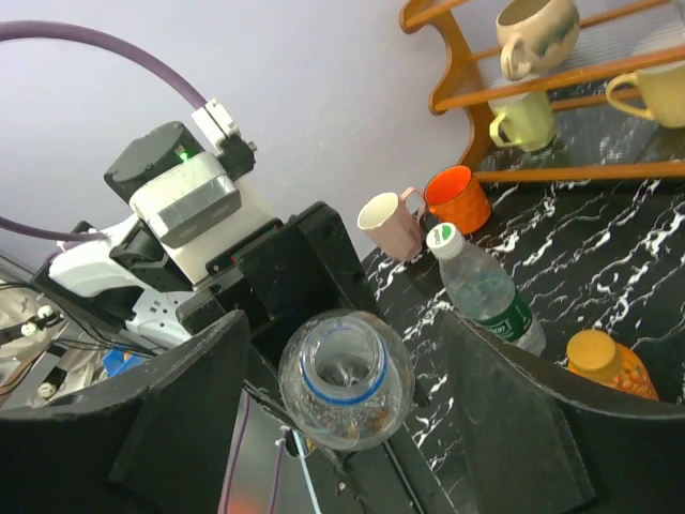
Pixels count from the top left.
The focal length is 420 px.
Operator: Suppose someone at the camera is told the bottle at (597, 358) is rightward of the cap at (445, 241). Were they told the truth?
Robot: yes
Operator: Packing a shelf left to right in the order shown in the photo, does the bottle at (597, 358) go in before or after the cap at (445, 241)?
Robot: after
